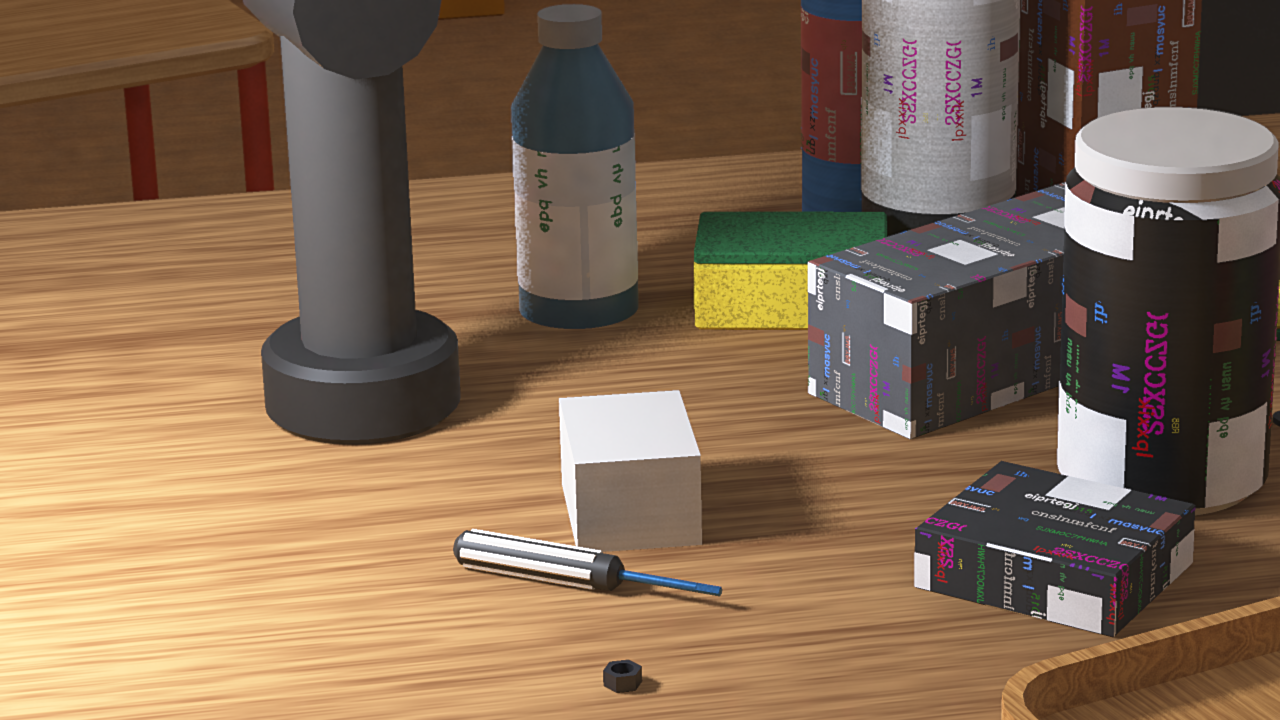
Input: Quick one: depth of the block at (630, 471)?
A) 1.27 m
B) 0.61 m
Output: A
Input: How far does the camera sit from the bottle at (574, 179)?
A) 1.48 m
B) 0.69 m
Output: A
Input: what is distance of pixel (1024, 529) to the camera
A) 1.24 m
B) 2.26 m
Output: A
